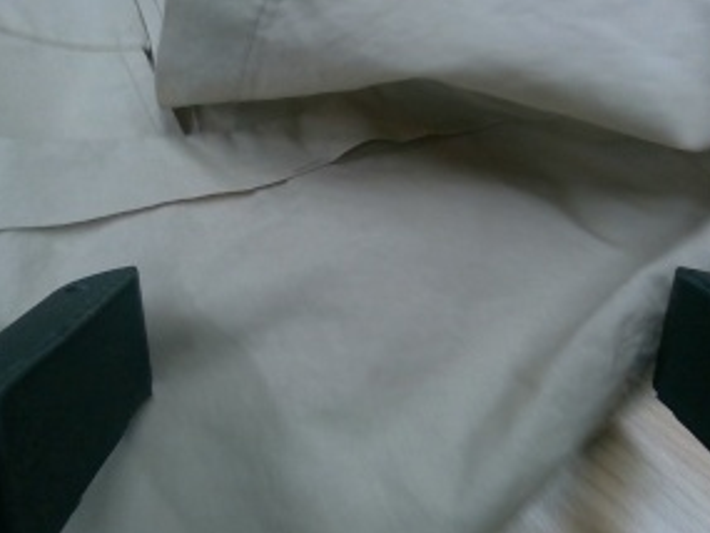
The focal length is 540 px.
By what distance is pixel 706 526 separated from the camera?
8.8 cm

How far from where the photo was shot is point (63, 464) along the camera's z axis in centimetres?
6.6

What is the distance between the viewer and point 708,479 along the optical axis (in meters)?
0.092

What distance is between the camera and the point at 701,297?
0.077 metres
